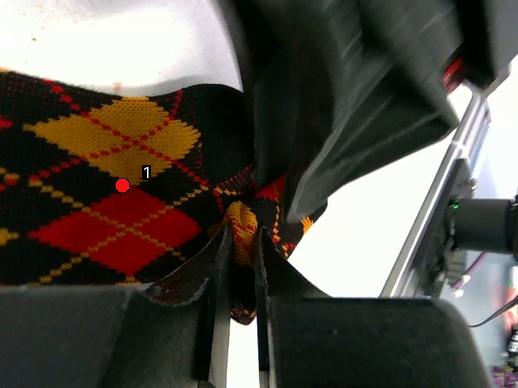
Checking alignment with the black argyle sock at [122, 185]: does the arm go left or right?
Left
